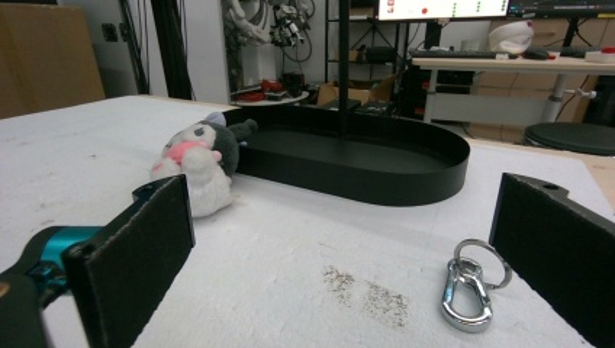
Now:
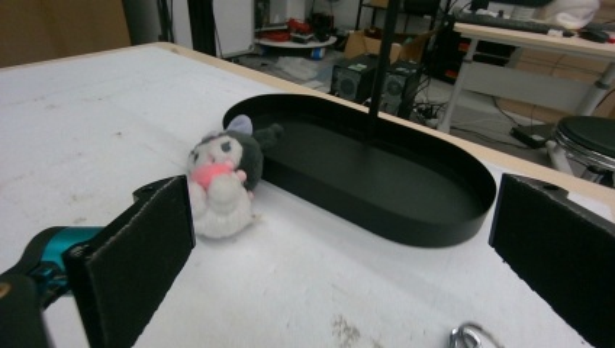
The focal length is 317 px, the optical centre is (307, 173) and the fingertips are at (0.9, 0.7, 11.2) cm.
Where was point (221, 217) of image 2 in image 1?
[197, 189]
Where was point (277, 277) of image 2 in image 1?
[261, 244]
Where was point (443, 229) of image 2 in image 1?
[425, 181]
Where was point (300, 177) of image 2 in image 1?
[277, 159]
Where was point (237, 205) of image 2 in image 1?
[212, 175]
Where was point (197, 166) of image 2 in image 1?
[171, 149]
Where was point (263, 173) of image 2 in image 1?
[240, 162]
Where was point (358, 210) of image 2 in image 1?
[339, 179]
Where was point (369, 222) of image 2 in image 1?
[350, 190]
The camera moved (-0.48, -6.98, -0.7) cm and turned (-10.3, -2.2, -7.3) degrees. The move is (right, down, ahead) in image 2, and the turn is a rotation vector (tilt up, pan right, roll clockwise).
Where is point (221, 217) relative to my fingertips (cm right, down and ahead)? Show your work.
Same point in image 1: (197, 189)
Lens distortion: small
Without the rotation = (197, 189) rotated by (10.3, 2.2, 7.3) degrees = (212, 119)
Disparity in y = 119 - 217 = -98 px
Pixels from centre = 119 - 173 = -54 px
Depth = (focal length * move down - pixels from centre * move ahead) / disparity = (317 * (-6.98) - (-54) * (-0.7)) / (-98) = (-2212.66 - 37.8) / (-98) = -2250.46 / (-98) = 23.0 cm
Right of the camera = (x - centre x) * depth / focal length = (221 - 307) * 23.0 / 317 = -6.2 cm
Down from the camera = (y - centre y) * depth / focal length = (217 - 173) * 23.0 / 317 = 3.2 cm
From the fingertips = (right, down, depth) - fingertips = (-6.2, 3.2, 23.0) - (0.9, 0.7, 11.2) = (-7.1, 2.5, 11.8) cm
Would closing now pinch that exact spot? no
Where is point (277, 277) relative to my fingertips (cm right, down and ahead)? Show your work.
Same point in image 1: (261, 244)
Lens distortion: small
Without the rotation = (261, 244) rotated by (10.3, 2.2, 7.3) degrees = (269, 180)
Disparity in y = 180 - 277 = -97 px
Pixels from centre = 180 - 173 = 7 px
Depth = (focal length * move down - pixels from centre * move ahead) / disparity = (317 * (-6.98) - 7 * (-0.7)) / (-97) = (-2212.66 - (-4.9)) / (-97) = -2207.76 / (-97) = 22.8 cm
Right of the camera = (x - centre x) * depth / focal length = (277 - 307) * 22.8 / 317 = -2.2 cm
Down from the camera = (y - centre y) * depth / focal length = (277 - 173) * 22.8 / 317 = 7.5 cm
From the fingertips = (right, down, depth) - fingertips = (-2.2, 7.5, 22.8) - (0.9, 0.7, 11.2) = (-3.1, 6.8, 11.6) cm
Would closing now pinch that exact spot? no
